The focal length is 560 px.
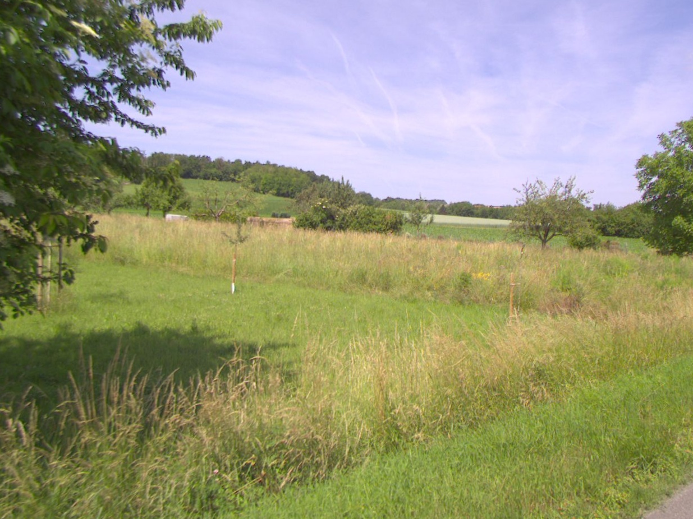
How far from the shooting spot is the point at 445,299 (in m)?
16.4

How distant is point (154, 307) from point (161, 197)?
46.9 meters

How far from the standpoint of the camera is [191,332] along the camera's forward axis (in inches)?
446

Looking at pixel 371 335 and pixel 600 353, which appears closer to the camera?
pixel 600 353

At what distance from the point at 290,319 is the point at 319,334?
1.59 m

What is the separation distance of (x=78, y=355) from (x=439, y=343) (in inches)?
261

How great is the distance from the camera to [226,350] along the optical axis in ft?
33.2

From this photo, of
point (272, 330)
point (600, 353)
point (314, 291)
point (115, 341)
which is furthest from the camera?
point (314, 291)

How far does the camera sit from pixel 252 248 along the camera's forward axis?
79.1 ft

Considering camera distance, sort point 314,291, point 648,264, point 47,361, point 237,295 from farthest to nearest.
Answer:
point 648,264 → point 314,291 → point 237,295 → point 47,361

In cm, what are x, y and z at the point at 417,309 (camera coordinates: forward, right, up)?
(1506, 191, -129)

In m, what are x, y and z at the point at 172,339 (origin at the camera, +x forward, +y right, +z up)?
(10.77, -3.38, -1.50)

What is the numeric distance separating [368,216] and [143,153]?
150 feet

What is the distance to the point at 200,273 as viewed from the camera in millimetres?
20473

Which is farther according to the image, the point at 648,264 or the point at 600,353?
the point at 648,264

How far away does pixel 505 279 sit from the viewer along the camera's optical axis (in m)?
16.5

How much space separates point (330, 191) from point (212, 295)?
1630 inches

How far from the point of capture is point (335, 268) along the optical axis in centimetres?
1947

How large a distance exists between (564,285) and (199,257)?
1305cm

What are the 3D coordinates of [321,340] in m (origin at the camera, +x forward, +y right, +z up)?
(11.04, -0.51, -1.55)

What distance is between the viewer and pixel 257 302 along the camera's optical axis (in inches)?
588

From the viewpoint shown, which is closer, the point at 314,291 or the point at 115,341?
the point at 115,341

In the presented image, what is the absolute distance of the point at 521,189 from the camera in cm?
3969
